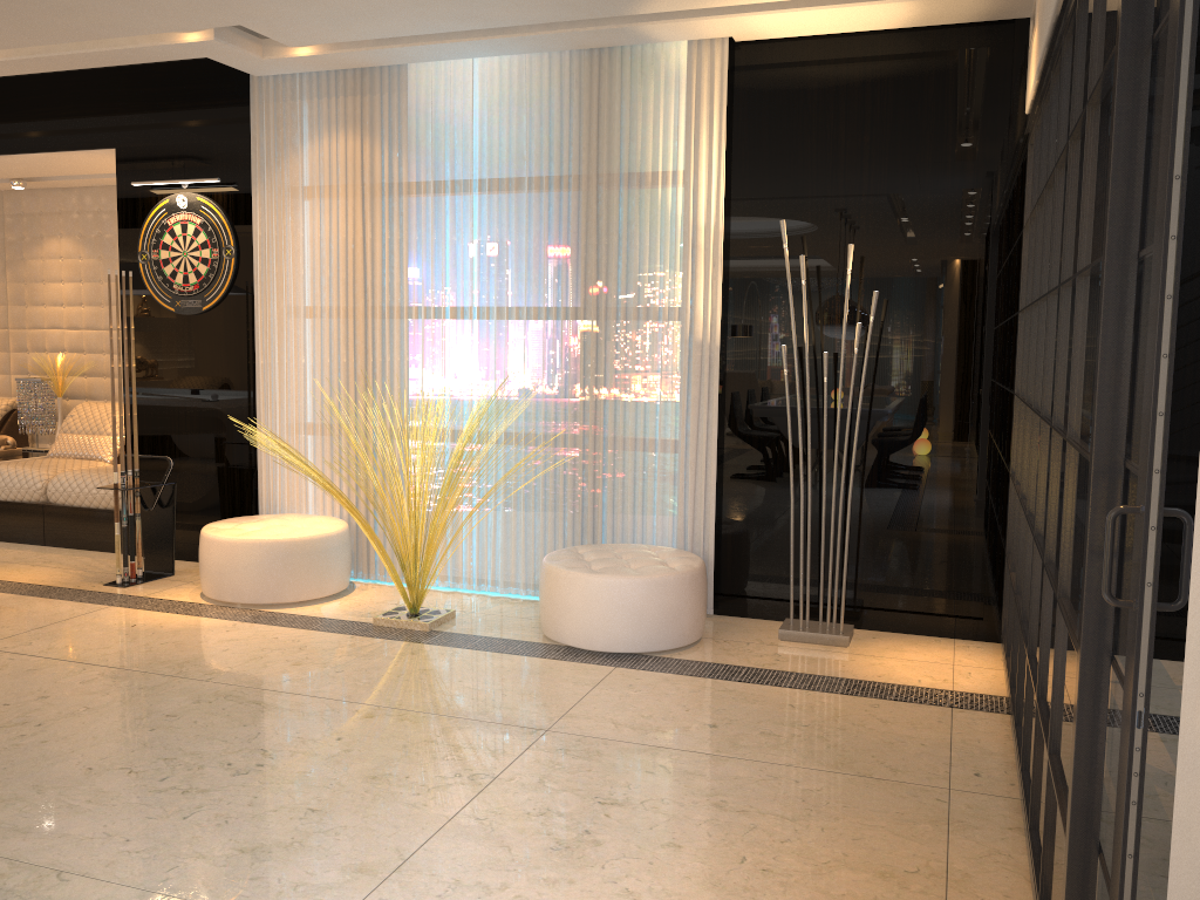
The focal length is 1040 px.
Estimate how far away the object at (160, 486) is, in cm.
550.0
